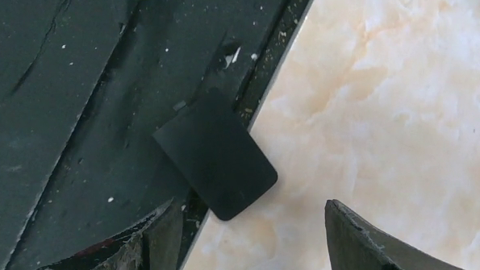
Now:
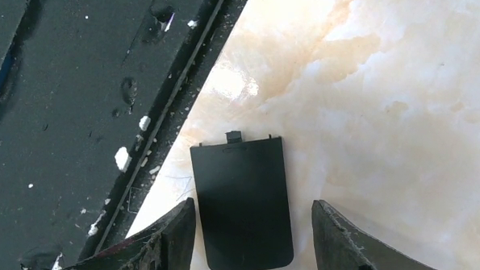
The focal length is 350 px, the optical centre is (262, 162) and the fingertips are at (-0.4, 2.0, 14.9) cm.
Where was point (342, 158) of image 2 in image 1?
[367, 157]
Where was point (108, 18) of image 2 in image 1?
[185, 51]
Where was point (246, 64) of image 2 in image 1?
[295, 88]
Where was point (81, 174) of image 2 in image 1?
[159, 185]
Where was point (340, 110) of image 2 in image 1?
[364, 121]
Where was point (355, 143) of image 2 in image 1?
[376, 145]
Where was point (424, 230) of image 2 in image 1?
[426, 207]
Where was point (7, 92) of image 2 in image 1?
[92, 115]
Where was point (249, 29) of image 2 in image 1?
[297, 62]
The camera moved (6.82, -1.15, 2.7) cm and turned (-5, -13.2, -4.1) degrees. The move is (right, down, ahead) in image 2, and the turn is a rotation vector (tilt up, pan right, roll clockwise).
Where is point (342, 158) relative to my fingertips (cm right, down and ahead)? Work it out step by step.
Same point in image 1: (367, 157)
Lens distortion: small
Corrected for the turn = (367, 157) rotated by (5, 13.2, 4.1) degrees = (465, 136)
Disparity in x = 465 - 342 = 123 px
Pixels from centre = 465 - 262 = 203 px
Depth = (focal length * move right - pixels from centre * move ahead) / disparity = (350 * 6.82 - 203 * 2.7) / 123 = (2387 - 548.1) / 123 = 1838.9 / 123 = 15.0 cm
Right of the camera = (x - centre x) * depth / focal length = (342 - 262) * 15.0 / 350 = 3.4 cm
Down from the camera = (y - centre y) * depth / focal length = (158 - 162) * 15.0 / 350 = -0.2 cm
Offset = (right, down, depth) - fingertips = (3.4, -0.2, 15.0) - (-0.4, 2.0, 14.9) = (3.8, -2.2, 0.1) cm
Would closing now pinch that exact spot? no
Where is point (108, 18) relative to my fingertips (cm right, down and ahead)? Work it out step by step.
Same point in image 1: (185, 51)
Lens distortion: small
Corrected for the turn = (185, 51) rotated by (5, 13.2, 4.1) degrees = (275, 17)
Disparity in x = 275 - 108 = 167 px
Pixels from centre = 275 - 262 = 13 px
Depth = (focal length * move right - pixels from centre * move ahead) / disparity = (350 * 6.82 - 13 * 2.7) / 167 = (2387 - 35.1) / 167 = 2351.9 / 167 = 14.1 cm
Right of the camera = (x - centre x) * depth / focal length = (108 - 262) * 14.1 / 350 = -6.2 cm
Down from the camera = (y - centre y) * depth / focal length = (18 - 162) * 14.1 / 350 = -5.8 cm
Offset = (right, down, depth) - fingertips = (-6.2, -5.8, 14.1) - (-0.4, 2.0, 14.9) = (-5.8, -7.8, -0.8) cm
Would closing now pinch that exact spot? no
